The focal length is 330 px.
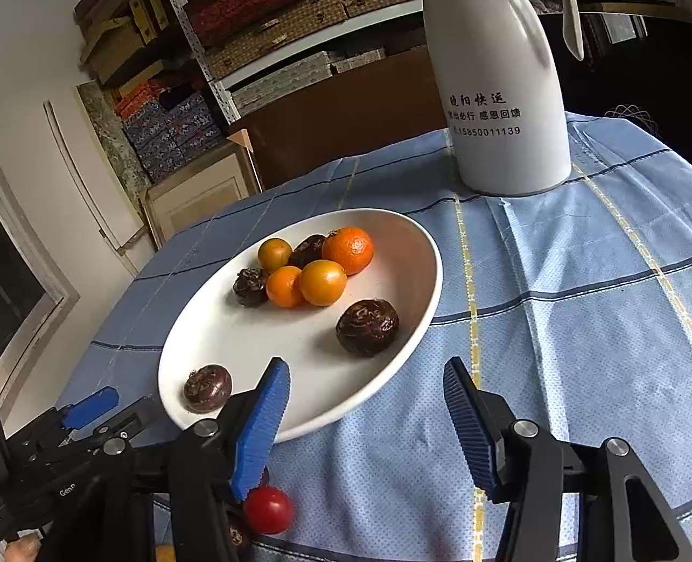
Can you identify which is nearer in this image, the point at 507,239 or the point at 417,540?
the point at 417,540

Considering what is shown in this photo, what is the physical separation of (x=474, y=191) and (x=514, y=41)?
0.175 metres

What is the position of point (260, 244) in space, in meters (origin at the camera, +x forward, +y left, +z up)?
(0.367, 0.097, 0.041)

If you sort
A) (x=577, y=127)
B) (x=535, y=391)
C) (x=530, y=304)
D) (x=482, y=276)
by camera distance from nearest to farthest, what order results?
(x=535, y=391) → (x=530, y=304) → (x=482, y=276) → (x=577, y=127)

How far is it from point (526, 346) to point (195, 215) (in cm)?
138.3

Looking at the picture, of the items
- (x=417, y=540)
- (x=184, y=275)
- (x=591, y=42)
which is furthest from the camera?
(x=591, y=42)

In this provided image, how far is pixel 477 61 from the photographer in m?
0.239

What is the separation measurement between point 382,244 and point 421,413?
163 millimetres

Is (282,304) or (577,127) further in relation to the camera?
(577,127)

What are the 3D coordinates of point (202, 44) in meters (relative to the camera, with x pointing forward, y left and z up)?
(0.898, 0.539, 0.852)

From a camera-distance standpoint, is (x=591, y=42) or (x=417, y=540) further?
(x=591, y=42)

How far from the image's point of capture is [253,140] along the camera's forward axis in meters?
1.150

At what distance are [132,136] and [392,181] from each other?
1.505m

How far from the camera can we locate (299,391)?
22.0 centimetres

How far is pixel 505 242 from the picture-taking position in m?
0.256

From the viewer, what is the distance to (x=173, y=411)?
206 mm

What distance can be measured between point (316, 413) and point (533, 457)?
15.6 cm

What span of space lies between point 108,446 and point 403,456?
0.482 feet

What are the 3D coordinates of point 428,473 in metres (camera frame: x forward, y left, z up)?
(0.149, -0.042, -0.101)

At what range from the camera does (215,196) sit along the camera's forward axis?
1.235m

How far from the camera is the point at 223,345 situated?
29.6 cm

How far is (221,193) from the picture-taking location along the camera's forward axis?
4.011 ft

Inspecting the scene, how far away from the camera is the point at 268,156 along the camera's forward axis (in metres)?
1.173
